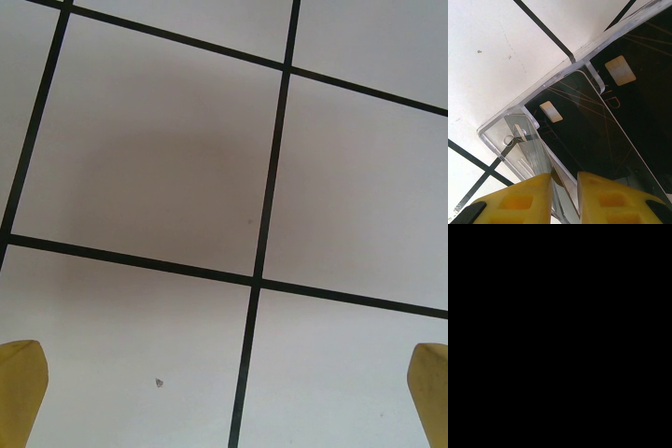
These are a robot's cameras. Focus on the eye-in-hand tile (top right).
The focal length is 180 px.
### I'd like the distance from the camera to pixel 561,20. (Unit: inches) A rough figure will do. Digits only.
5

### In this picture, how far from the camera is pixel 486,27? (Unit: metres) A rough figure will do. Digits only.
0.12

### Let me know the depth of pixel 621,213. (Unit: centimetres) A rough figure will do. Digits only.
6

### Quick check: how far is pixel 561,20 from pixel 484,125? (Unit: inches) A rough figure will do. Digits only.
4

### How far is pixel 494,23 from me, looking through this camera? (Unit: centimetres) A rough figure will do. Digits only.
12

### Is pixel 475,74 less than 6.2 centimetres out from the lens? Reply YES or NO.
NO

